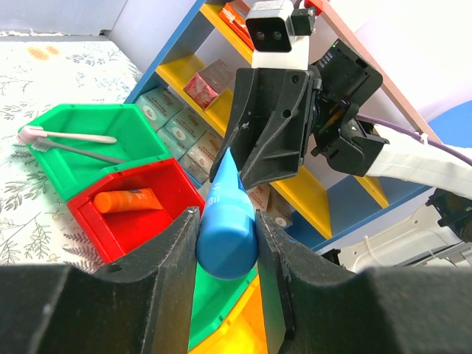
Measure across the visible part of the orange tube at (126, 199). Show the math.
True size ≈ 2.8 cm
Edges: (126, 191), (128, 210)
Apparent size = √((128 - 126)² + (210 - 191)²) = 19 px
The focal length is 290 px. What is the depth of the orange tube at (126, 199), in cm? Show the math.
Depth = focal length × true size / apparent size = 290 × 2.8 / 19 = 42.7 cm
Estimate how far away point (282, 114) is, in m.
0.26
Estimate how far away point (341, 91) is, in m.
0.33
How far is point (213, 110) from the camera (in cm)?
56.6
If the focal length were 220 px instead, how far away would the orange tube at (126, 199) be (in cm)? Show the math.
Depth = focal length × true size / apparent size = 220 × 2.8 / 19 = 32.4 cm
